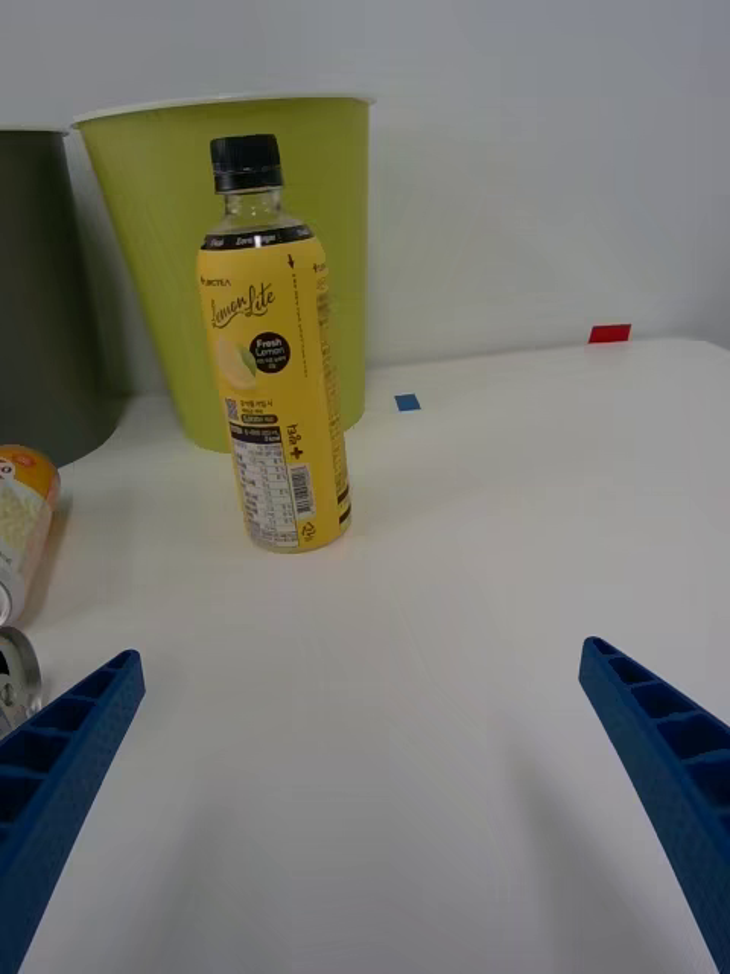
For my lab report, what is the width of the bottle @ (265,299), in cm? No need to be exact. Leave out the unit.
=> 6
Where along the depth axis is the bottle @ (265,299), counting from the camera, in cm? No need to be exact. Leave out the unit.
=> 27
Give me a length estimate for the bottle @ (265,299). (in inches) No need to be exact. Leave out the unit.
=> 8
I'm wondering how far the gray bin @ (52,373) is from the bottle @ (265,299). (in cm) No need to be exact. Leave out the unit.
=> 25
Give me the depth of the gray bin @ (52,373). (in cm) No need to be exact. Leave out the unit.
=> 44
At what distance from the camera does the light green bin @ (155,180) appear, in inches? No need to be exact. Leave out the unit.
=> 14
